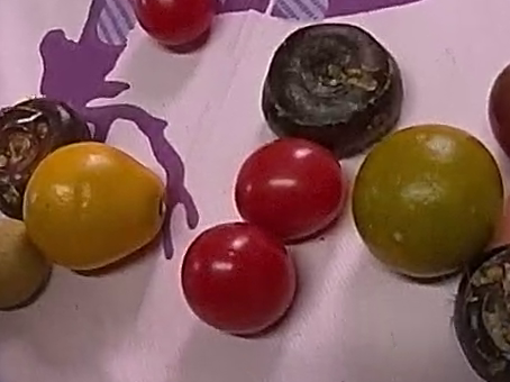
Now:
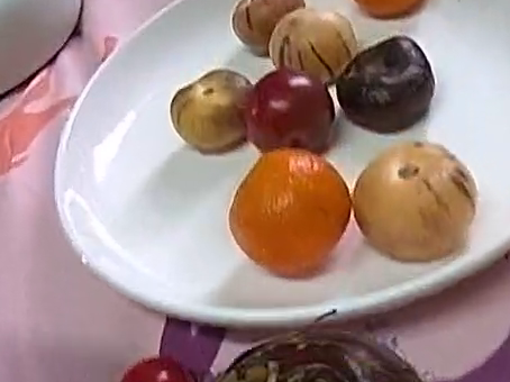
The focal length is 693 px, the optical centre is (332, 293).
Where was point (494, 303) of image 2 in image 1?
out of view
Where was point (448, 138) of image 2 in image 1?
out of view
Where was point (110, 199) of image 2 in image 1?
out of view
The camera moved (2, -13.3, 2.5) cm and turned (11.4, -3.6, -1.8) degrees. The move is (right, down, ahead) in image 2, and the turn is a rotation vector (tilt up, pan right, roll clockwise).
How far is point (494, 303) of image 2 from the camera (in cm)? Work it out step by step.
Same point in image 1: out of view, so can't triangulate
Depth ~ 25.5 cm
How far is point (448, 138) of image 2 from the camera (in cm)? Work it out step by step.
Same point in image 1: out of view, so can't triangulate
Depth ~ 29.7 cm
